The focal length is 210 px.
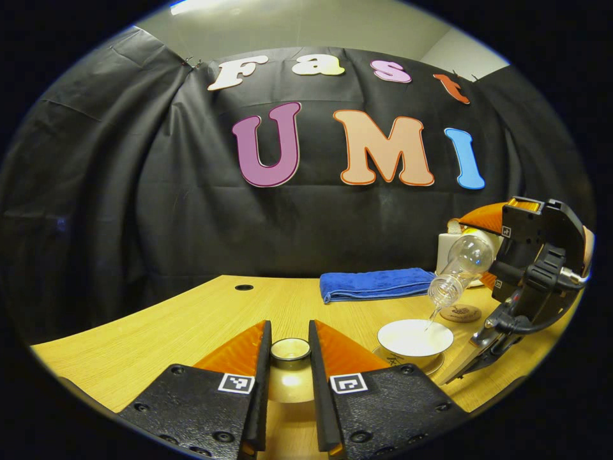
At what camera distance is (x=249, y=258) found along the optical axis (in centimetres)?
70.2

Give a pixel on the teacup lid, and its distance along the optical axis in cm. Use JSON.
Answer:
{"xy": [290, 367], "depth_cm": 9.2}

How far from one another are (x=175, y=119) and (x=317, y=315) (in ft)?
2.876

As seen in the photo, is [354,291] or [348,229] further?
[348,229]

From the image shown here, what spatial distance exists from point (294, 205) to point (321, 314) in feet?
1.382

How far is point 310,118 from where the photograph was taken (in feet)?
2.147

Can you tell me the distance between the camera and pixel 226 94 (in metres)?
0.670

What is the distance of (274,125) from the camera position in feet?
1.994

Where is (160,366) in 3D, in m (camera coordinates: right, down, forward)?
(-0.170, 0.187, 0.143)

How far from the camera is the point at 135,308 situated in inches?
16.17

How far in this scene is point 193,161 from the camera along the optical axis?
628mm

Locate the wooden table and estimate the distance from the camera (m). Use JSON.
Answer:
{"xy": [163, 333], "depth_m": 0.225}

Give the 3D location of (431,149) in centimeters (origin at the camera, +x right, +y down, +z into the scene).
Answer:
(47.6, -34.0, 60.5)

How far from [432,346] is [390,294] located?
1.090 feet

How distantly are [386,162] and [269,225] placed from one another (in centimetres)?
47.8

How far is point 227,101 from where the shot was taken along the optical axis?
2.193 ft

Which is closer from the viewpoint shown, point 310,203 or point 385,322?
point 385,322

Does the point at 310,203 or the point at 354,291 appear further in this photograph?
the point at 310,203

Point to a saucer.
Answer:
[438,363]

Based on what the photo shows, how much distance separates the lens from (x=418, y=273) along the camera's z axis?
56.5cm
